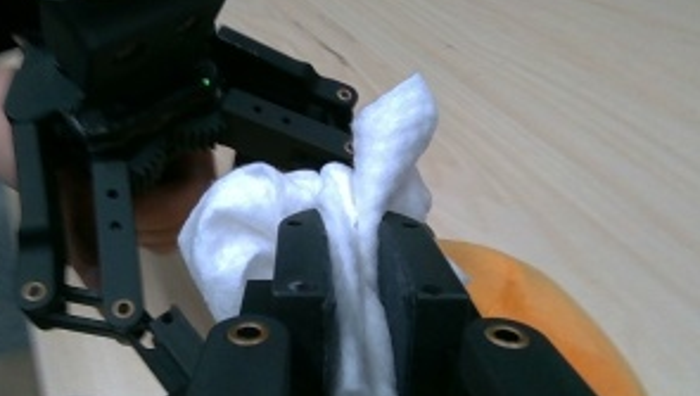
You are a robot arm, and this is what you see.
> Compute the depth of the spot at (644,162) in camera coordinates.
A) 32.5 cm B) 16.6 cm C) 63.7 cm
A)
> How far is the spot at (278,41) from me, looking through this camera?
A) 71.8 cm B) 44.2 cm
B)
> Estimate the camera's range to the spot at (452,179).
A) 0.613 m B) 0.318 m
B)
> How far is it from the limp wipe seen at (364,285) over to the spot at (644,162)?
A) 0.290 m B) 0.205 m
A)
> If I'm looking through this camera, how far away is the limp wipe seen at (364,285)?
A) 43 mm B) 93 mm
B)
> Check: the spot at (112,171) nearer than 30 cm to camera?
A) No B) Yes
B)
